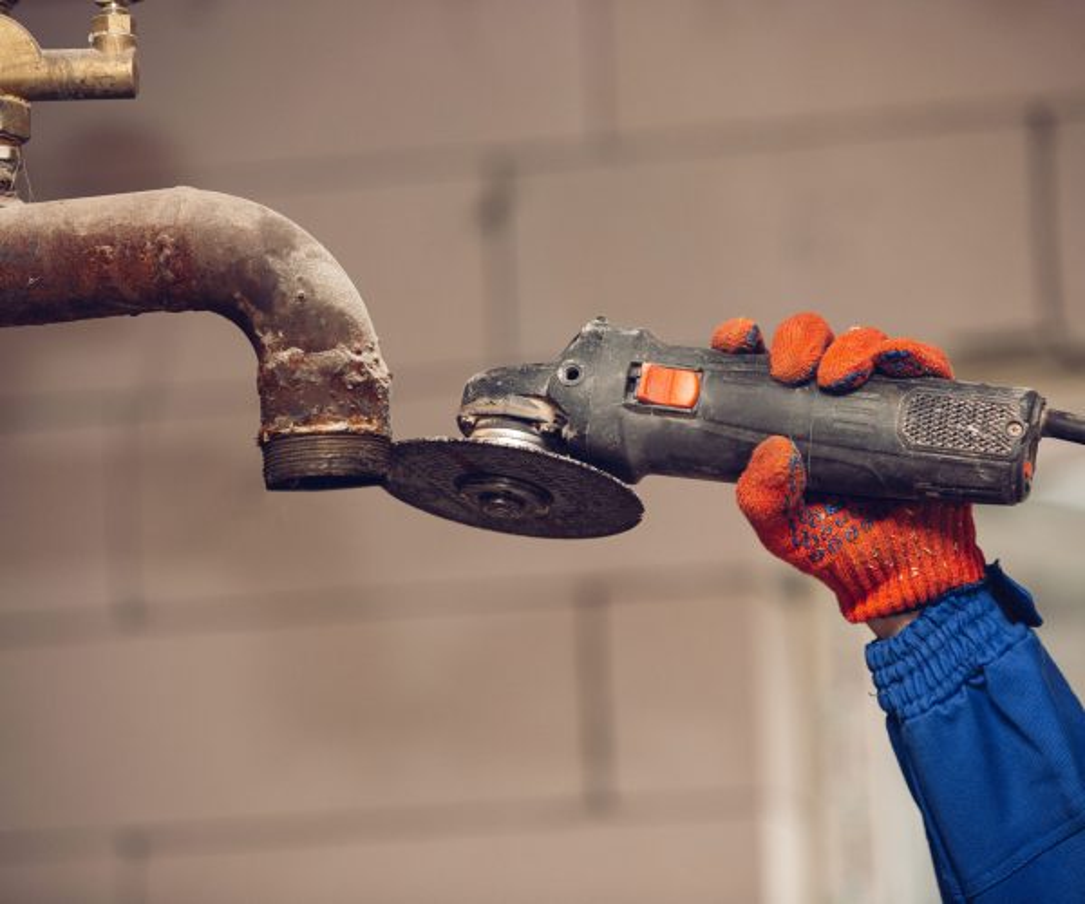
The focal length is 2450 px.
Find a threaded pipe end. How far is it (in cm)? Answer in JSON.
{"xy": [326, 461], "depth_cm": 115.1}
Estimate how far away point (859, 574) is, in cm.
122.8
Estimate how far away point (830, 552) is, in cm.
122.0
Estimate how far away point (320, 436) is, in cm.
115.6
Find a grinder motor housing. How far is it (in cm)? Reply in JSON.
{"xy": [747, 405], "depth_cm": 117.9}
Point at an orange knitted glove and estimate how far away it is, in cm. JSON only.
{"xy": [850, 530], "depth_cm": 121.7}
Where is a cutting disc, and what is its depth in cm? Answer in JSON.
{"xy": [510, 489], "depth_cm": 116.3}
